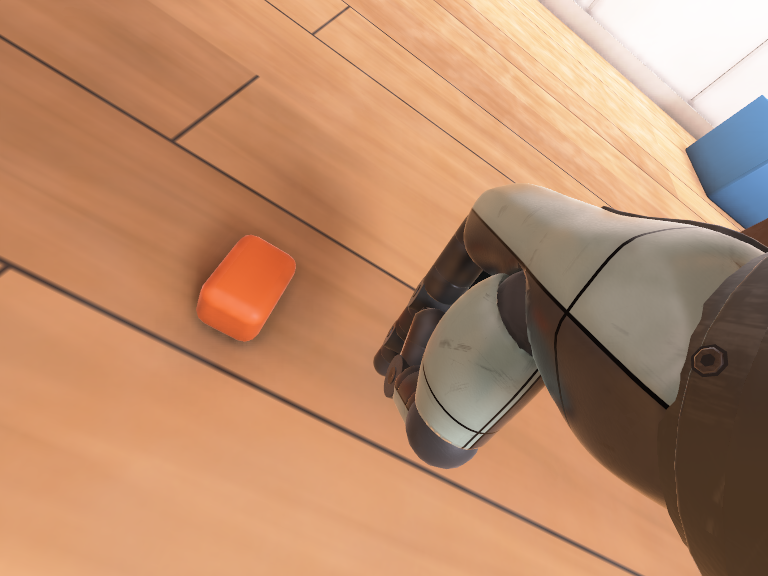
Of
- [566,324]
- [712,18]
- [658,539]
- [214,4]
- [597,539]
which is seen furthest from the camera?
[712,18]

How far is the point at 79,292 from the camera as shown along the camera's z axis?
0.187 m

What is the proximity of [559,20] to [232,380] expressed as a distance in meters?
1.347

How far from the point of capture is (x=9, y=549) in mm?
137

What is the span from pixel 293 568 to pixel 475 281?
15.4 centimetres

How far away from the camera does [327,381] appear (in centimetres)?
22.6

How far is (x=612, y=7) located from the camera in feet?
3.490

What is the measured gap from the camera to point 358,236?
296 millimetres

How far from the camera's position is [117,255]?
0.203 m

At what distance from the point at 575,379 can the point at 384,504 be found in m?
0.178

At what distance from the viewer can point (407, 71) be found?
0.474 meters

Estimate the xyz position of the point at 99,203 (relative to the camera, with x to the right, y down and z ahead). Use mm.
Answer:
(-158, -47, 212)

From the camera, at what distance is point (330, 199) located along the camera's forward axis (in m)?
0.301

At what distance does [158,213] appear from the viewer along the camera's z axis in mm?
226

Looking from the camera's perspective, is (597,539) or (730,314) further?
(597,539)

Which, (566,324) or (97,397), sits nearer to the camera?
(566,324)

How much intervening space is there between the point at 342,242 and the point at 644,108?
119.2 centimetres

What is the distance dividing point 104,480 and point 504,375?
17.0 centimetres

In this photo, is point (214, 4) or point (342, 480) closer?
point (342, 480)

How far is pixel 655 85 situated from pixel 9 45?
1471 mm

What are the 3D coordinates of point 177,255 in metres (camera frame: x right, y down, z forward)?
(-0.118, -0.019, 0.219)

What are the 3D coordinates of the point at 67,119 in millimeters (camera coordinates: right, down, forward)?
(-188, -100, 227)

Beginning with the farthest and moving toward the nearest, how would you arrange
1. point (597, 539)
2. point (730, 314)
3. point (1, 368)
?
1. point (597, 539)
2. point (1, 368)
3. point (730, 314)
